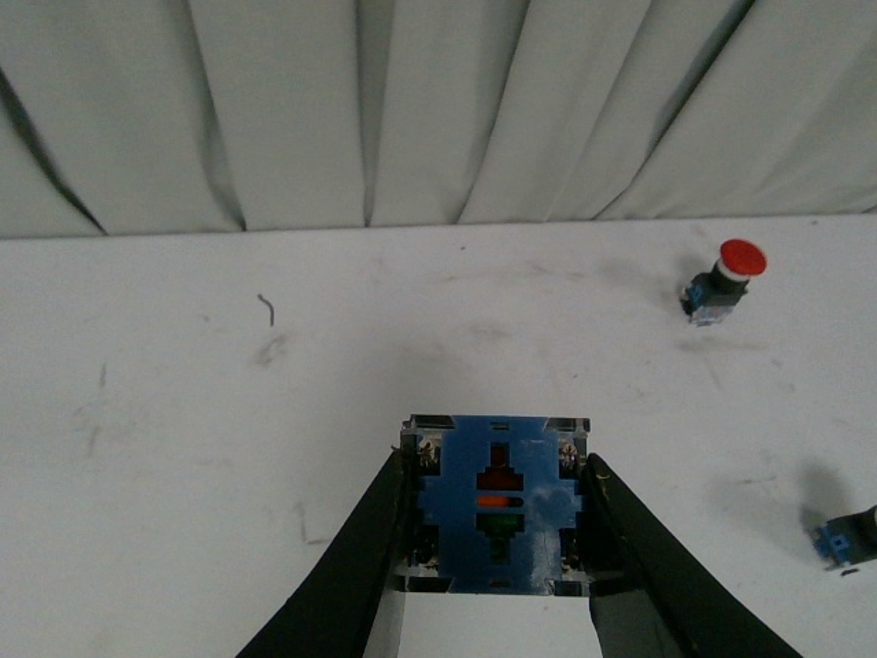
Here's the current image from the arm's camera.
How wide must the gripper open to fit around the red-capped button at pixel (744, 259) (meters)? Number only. 0.037
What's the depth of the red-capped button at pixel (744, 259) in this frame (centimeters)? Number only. 43.6
